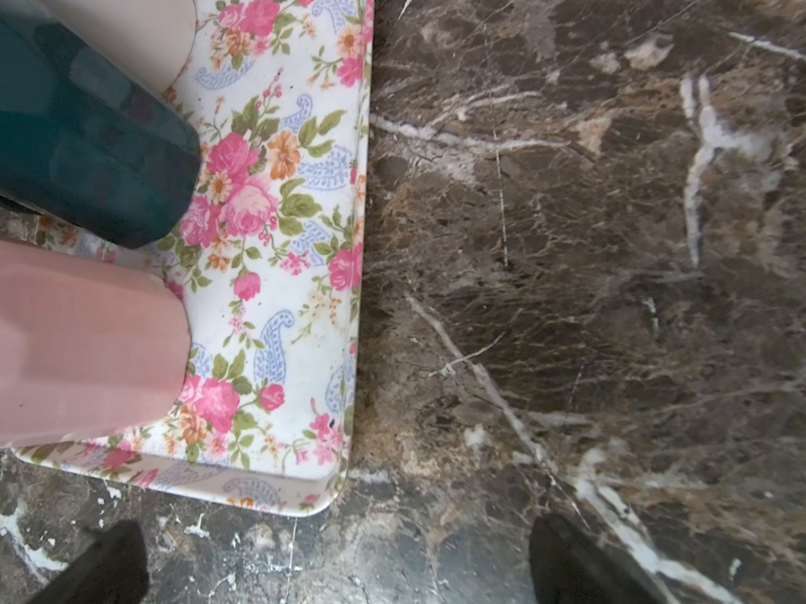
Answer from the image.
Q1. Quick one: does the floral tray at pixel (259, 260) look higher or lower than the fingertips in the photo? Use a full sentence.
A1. In the photo, the floral tray at pixel (259, 260) appears higher than the fingertips.

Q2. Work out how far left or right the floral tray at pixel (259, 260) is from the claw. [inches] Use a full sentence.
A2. The sideways correction needed to align the end effector with the floral tray at pixel (259, 260) is 1.5 inches to the left.

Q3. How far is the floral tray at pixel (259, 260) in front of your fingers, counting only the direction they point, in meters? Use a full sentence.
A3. To be level with the floral tray at pixel (259, 260), the gripper must still advance 0.141 meters.

